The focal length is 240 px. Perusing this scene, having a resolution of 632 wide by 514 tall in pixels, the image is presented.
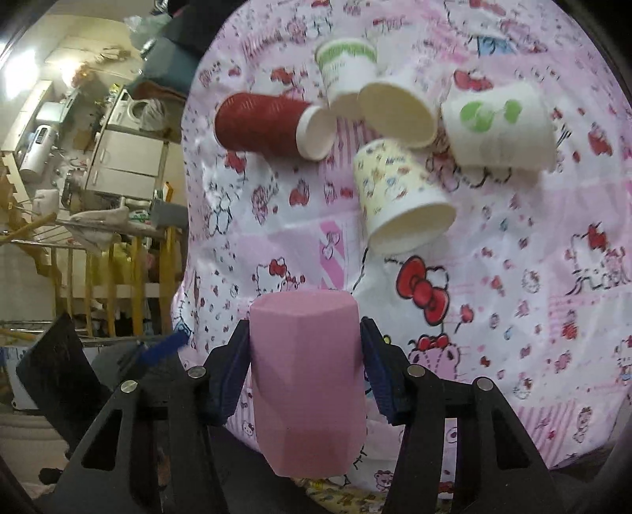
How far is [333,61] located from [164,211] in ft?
5.05

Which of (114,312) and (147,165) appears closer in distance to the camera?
(114,312)

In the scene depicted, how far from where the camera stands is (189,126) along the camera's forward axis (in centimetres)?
41.8

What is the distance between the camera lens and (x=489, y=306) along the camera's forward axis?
138mm

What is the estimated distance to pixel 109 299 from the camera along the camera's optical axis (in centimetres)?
128.5

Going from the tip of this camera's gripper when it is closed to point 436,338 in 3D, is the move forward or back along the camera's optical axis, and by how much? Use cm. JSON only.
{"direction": "forward", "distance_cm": 3.1}

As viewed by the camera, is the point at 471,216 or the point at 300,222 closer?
the point at 471,216

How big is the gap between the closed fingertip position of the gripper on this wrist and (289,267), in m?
0.15

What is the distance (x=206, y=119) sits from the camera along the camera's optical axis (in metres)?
0.39

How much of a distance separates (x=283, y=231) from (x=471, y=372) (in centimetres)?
23.7

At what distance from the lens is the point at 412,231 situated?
0.17m

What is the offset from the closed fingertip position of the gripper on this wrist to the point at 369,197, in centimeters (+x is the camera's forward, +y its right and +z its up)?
(2.9, 4.2, 8.1)

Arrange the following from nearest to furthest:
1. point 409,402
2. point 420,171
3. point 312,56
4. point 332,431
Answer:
point 409,402, point 332,431, point 420,171, point 312,56

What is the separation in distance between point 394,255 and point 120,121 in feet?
9.63

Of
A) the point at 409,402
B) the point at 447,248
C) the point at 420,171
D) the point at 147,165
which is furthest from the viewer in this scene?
the point at 147,165

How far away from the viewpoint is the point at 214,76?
36.1cm

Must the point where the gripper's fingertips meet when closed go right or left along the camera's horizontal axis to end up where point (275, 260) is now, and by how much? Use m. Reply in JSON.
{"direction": "left", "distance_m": 0.037}

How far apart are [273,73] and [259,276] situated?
0.32 metres

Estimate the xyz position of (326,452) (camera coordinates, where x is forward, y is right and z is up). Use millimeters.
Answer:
(92, 10, -93)

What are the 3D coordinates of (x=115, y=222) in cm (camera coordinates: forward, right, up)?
(110.2, -112.6, 24.3)

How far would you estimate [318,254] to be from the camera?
24.6 centimetres

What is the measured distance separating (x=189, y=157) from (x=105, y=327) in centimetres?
175.8

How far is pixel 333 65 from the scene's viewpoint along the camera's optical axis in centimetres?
17.7

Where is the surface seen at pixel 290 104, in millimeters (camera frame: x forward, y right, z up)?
(205, -16, 157)

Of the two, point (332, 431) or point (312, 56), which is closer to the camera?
point (332, 431)

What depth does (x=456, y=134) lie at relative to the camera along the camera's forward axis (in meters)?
0.13

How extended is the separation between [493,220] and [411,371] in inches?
5.75
